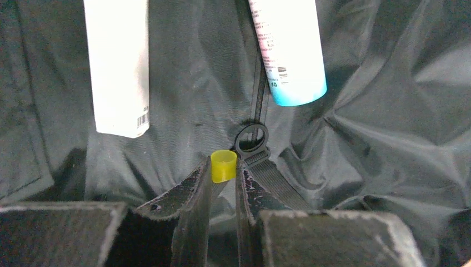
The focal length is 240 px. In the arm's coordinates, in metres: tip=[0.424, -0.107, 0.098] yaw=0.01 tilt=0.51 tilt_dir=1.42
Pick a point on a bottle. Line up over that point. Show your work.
Bottle: pixel (285, 19)
Spot straight below the gripper: (221, 124)
Gap right in the image ≈ 0.044 m
Gap up in the image ≈ 0.085 m
Image right, in the arm's axes = (cos(yaw), sin(yaw)) = (cos(0.01), sin(0.01)) = (1.000, 0.010)
Image up, in the arm's axes = (-sin(yaw), cos(yaw)) = (-0.010, 1.000)
Move = gap right × image right + gap up × image up = 0.044 × (1.000, 0.010) + 0.085 × (-0.010, 1.000) = (0.043, 0.085) m
Target = tip + move = (0.424, -0.107) + (0.043, 0.085) = (0.467, -0.022) m
Length of the move = √(0.043² + 0.085²) = 0.095 m
Already lined up (within 0.02 m)? 0.095 ≥ 0.02, so no
